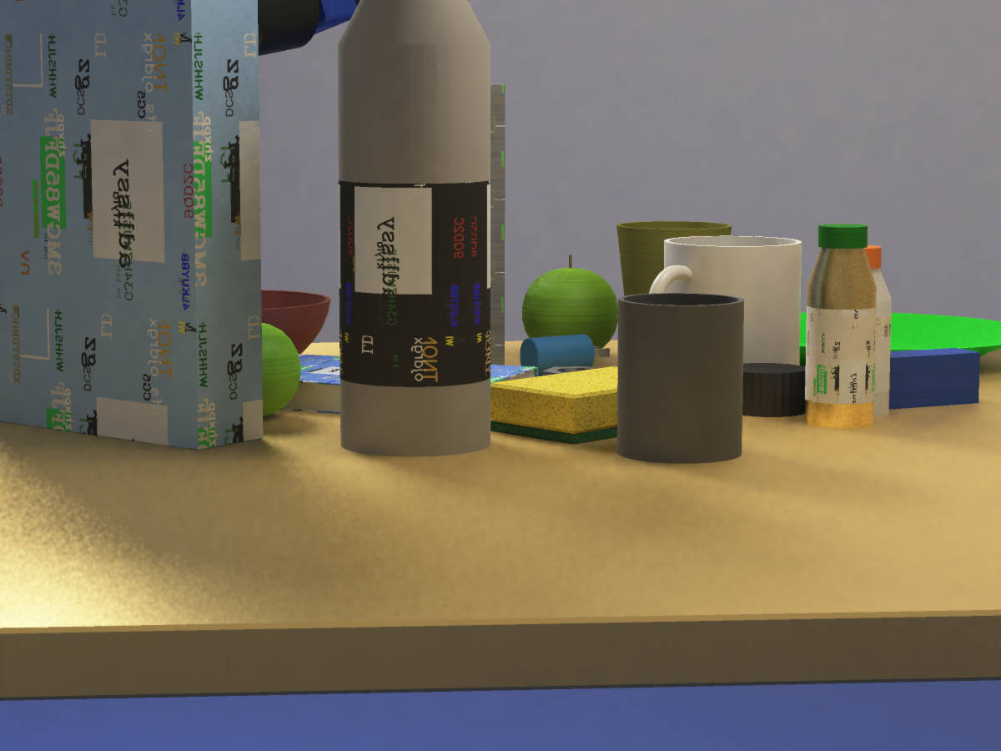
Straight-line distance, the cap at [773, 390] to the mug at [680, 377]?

0.6 feet

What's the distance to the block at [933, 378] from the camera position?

5.0 feet

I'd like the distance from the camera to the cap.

4.9 feet

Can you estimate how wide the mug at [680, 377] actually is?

0.2 feet

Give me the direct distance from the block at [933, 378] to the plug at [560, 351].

0.9 feet

